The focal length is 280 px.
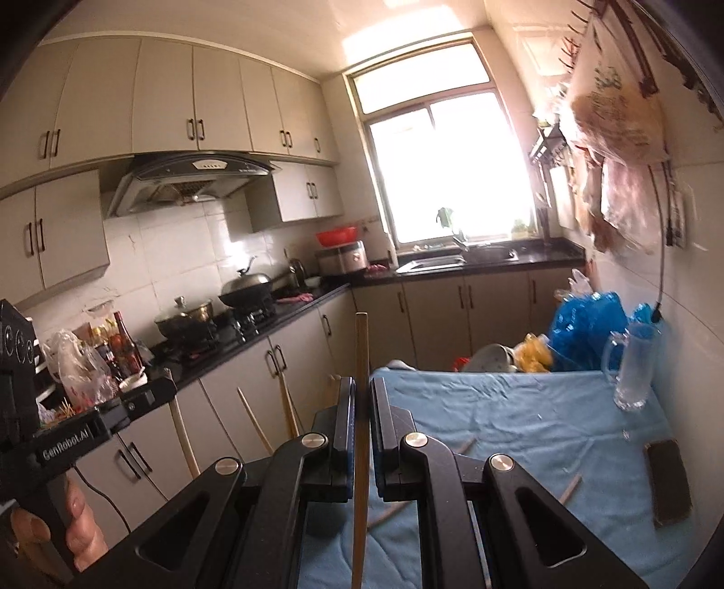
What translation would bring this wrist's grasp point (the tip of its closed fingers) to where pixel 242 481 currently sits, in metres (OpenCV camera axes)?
(-0.032, 0.009, -0.069)

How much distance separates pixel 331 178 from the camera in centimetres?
209.3

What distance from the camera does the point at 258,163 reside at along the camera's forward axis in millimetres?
1243

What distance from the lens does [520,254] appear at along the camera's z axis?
1419 millimetres

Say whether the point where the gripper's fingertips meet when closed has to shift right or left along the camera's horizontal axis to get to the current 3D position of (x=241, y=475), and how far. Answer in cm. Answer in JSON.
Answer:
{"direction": "left", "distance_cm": 3.2}

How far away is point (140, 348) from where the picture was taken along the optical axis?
3.308ft

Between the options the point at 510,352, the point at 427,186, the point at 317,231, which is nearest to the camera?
the point at 510,352

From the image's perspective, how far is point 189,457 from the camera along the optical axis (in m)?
0.158

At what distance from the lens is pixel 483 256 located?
4.823ft

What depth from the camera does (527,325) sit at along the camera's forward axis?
132.1cm

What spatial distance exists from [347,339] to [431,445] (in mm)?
1671

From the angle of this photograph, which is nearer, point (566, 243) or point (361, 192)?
point (566, 243)

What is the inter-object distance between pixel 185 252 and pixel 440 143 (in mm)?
1897

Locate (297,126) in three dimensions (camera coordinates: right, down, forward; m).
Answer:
(-0.421, -1.314, 1.610)

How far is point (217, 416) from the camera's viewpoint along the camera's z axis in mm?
935

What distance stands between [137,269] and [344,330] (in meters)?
1.264

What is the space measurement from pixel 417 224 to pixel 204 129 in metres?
1.677

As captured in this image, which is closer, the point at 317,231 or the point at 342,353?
the point at 342,353

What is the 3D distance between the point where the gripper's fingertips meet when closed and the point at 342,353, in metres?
1.576

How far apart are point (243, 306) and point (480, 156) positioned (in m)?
1.871

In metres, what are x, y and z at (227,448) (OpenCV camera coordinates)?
(-0.526, 0.553, 0.949)

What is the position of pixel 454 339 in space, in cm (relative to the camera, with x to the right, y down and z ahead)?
(58.0, 15.5, 158.4)

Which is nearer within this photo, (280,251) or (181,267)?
(181,267)

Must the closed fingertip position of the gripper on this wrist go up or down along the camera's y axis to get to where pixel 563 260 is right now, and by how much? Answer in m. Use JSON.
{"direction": "up", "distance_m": 0.306}

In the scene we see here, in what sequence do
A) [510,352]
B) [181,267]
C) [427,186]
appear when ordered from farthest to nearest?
[427,186] → [181,267] → [510,352]

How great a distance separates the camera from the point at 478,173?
1.695 m

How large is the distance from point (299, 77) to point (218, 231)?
1444 millimetres
